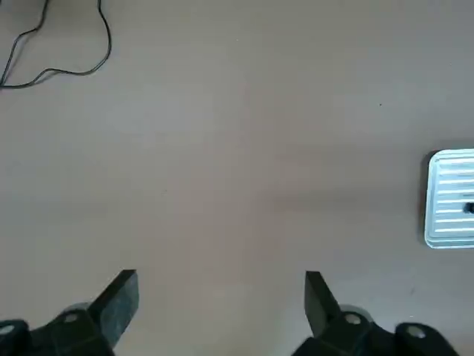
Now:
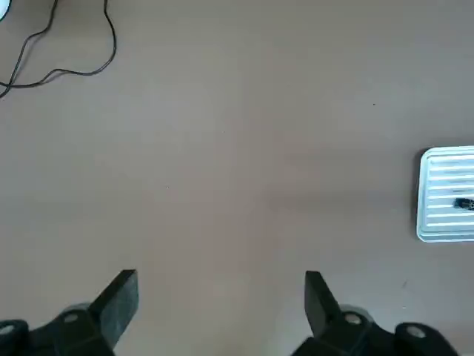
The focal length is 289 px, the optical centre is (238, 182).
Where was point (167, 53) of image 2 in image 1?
[164, 52]
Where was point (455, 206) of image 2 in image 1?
[464, 211]
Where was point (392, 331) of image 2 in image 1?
on the gripper
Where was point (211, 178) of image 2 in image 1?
[210, 182]
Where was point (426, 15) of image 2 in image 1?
[436, 11]
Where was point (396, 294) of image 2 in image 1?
[403, 301]
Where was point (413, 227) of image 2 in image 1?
[421, 232]
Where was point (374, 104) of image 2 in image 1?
[380, 105]
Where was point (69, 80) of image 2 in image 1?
[63, 80]
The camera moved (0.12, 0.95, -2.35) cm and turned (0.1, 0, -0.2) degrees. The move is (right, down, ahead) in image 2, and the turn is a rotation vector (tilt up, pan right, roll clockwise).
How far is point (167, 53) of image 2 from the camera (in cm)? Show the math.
Same point in image 1: (164, 52)
Lens distortion: small
Corrected for the turn = (164, 52) rotated by (-0.1, 0, 0.2) degrees = (165, 52)
Shift in x = 165 - 167 = -2 px, too small to triangulate
Depth by eye ~ 56.2 cm
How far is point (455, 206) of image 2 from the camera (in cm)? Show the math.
Same point in image 1: (464, 211)
Lens distortion: small
Corrected for the turn = (464, 211) rotated by (-0.1, 0, 0.2) degrees = (464, 212)
Shift in x = 464 - 455 = 9 px, too small to triangulate
Depth by eye ~ 59.5 cm
